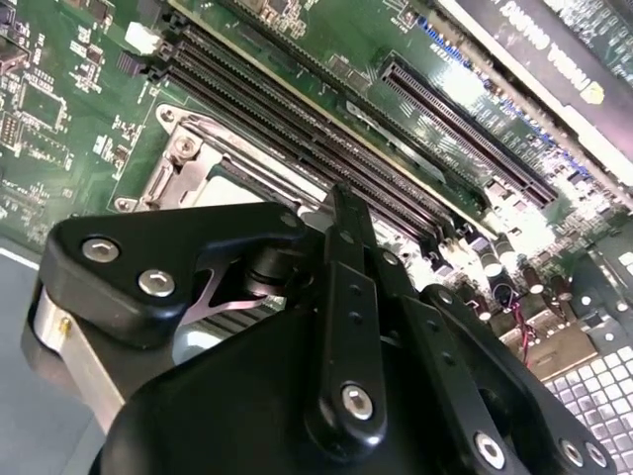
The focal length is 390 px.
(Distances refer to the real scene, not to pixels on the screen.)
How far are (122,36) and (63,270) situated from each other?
0.366ft

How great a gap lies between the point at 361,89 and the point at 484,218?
2.75 inches

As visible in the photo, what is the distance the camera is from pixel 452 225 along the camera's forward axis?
176 millimetres

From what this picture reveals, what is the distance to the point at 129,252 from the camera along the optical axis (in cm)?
7.8

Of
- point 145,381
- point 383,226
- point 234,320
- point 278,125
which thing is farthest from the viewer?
point 234,320

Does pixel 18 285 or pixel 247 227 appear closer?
pixel 247 227

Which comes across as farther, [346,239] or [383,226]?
[383,226]

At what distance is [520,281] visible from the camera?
0.201 meters

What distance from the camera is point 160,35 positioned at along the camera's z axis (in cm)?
12.9

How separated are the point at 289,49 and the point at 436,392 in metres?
0.117

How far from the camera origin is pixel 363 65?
144 mm

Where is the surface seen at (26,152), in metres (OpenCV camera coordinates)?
(-0.132, -0.037, 0.177)

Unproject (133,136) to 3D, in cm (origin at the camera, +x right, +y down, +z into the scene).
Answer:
(-7.8, -4.2, 16.8)

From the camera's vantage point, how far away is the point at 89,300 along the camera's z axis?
71 mm

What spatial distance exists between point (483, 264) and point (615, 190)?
107mm

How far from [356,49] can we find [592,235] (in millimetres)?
140

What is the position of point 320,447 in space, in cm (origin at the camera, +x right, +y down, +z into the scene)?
(0.1, 3.4, 6.2)

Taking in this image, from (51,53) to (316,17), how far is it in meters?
0.103

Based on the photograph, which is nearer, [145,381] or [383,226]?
[145,381]

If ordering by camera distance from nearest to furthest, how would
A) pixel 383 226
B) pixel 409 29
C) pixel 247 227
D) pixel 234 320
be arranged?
pixel 247 227, pixel 409 29, pixel 383 226, pixel 234 320

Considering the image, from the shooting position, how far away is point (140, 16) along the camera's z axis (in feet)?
0.402

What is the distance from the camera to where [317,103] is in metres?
0.122

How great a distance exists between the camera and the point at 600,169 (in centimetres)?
8.6
